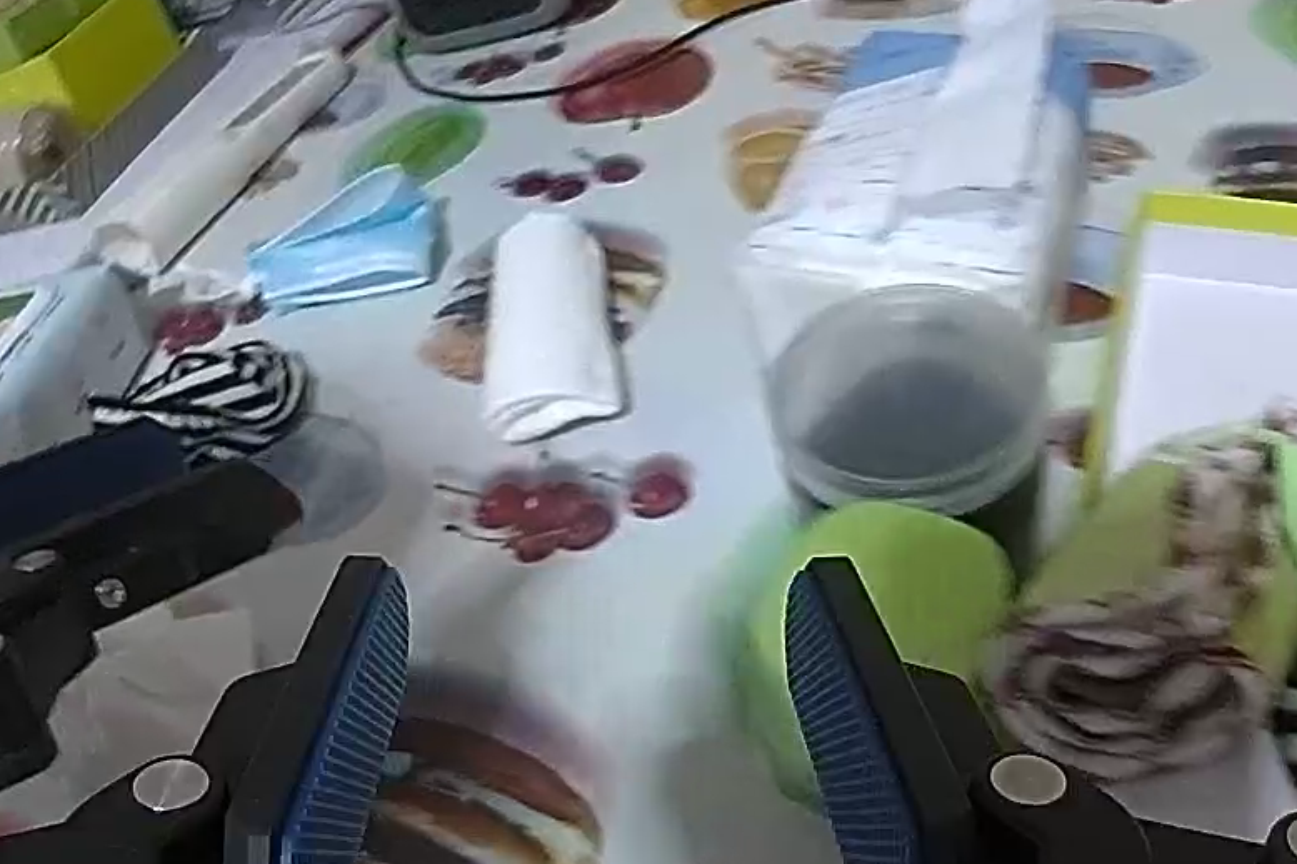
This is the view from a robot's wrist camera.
Which would a tape measure from the camera show a smaller reading for, the blue face mask or the tissue pack?
Answer:
the tissue pack
Suppose a toy car drives from the tissue pack straight to the photo's right side. Does it have to cross the middle of the photo?
Answer:
no
If something is placed just right of the blue face mask in the picture, is it on the side of the blue face mask that faces the tissue pack?
Answer:
yes
To make space for a caption beside the dark lidded jar, away from the blue face mask, should the image be padded on the right or left edge?
Answer:
right
